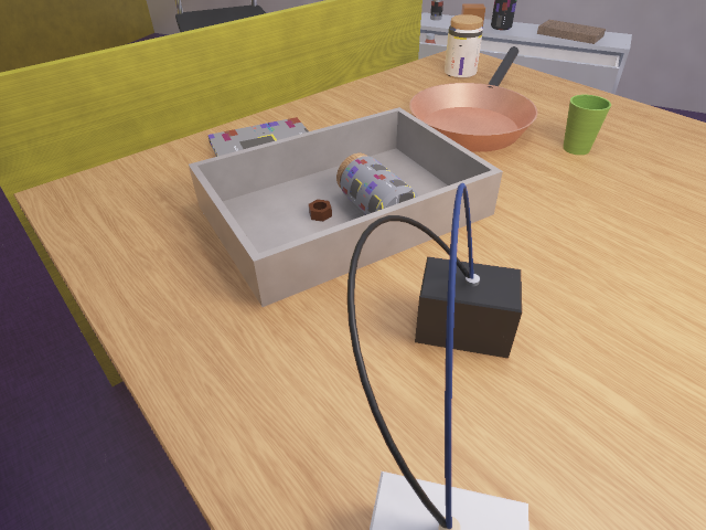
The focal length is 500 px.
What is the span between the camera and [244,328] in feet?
1.943

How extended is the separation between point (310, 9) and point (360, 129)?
51.7 centimetres

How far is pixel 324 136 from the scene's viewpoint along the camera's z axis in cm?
82.3

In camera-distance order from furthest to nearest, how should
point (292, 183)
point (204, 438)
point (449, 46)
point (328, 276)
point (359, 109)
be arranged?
1. point (449, 46)
2. point (359, 109)
3. point (292, 183)
4. point (328, 276)
5. point (204, 438)

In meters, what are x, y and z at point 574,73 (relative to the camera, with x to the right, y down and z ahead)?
(0.704, -0.609, 1.584)

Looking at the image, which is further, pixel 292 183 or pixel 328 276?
pixel 292 183

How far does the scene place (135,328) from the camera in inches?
23.42

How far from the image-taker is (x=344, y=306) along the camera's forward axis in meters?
0.617

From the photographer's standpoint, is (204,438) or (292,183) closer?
(204,438)

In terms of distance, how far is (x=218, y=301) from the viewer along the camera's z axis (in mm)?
627

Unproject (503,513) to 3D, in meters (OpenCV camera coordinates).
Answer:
(0.111, 0.183, 0.367)

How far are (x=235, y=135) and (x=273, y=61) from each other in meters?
0.348

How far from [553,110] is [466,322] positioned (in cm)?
70.0

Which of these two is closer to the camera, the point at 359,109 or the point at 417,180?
the point at 417,180

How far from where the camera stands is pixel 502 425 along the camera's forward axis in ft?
1.609

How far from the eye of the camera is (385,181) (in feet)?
2.285

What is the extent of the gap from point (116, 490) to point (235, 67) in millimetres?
1011

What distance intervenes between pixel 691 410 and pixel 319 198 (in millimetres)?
554

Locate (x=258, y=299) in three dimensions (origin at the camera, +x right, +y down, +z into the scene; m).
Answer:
(-0.118, 0.043, 0.623)

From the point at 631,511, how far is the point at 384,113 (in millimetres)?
672

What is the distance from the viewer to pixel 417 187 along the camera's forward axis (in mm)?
817

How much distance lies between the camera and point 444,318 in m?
0.534

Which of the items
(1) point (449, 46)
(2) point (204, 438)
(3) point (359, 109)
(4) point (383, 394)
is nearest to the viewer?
(2) point (204, 438)
